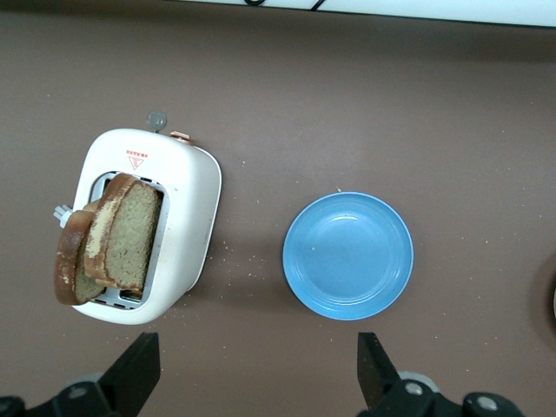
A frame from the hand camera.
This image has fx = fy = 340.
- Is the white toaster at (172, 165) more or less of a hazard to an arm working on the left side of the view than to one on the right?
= more
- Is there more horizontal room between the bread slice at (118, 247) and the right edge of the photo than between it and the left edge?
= yes
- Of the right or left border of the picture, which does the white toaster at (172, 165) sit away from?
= right
